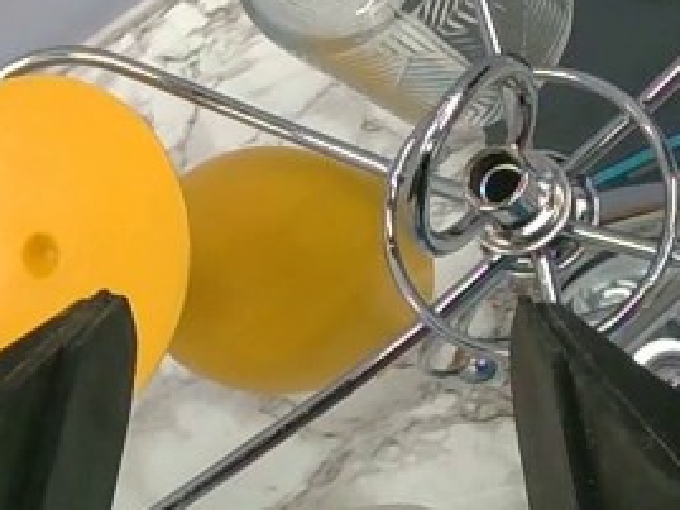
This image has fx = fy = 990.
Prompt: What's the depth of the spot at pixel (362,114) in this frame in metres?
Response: That's 0.568 m.

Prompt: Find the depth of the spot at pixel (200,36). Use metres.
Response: Estimated at 0.629 m.

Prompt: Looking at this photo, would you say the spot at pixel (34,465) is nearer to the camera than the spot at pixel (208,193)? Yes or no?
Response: yes

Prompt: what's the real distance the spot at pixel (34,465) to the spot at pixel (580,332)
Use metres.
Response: Around 0.067 m, point to point.

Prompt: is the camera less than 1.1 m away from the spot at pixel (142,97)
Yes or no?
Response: yes

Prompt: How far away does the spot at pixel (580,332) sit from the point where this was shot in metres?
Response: Close to 0.126 m.

